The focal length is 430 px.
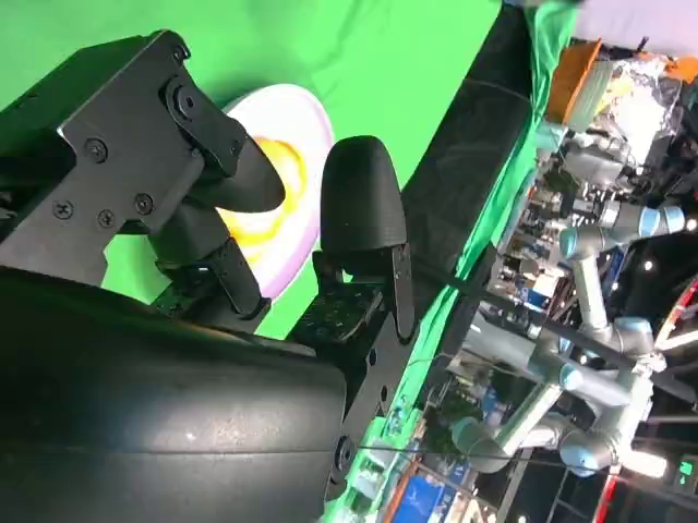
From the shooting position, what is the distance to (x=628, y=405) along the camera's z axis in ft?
3.866

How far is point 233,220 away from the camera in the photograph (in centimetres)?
33.7

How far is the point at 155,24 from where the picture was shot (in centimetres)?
23.8

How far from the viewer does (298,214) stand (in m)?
0.414

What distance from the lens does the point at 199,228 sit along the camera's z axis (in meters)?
0.132

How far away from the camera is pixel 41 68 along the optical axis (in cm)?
20.4

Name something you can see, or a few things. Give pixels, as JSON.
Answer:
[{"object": "plate", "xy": [300, 121]}]
